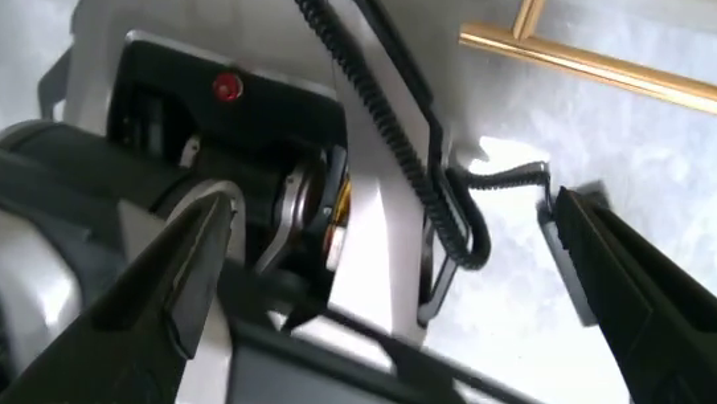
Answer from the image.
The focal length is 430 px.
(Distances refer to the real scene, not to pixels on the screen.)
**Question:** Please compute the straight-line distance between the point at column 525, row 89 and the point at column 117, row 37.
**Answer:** roughly 20.4 inches

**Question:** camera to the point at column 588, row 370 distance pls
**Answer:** roughly 30.2 inches

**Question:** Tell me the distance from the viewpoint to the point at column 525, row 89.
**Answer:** roughly 22.9 inches

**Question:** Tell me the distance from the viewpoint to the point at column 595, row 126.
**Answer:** roughly 22.5 inches

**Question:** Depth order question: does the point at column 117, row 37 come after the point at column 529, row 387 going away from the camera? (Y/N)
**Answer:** N

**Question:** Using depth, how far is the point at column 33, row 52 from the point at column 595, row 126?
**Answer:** roughly 37.3 inches

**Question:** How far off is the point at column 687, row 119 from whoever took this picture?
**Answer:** roughly 21.1 inches

